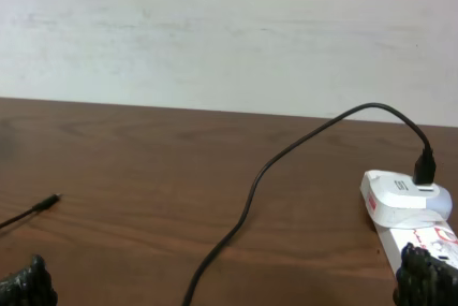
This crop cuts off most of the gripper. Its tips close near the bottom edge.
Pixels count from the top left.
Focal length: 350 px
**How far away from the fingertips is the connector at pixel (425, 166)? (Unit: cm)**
29.7 centimeters

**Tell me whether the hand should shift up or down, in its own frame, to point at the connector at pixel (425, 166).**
down

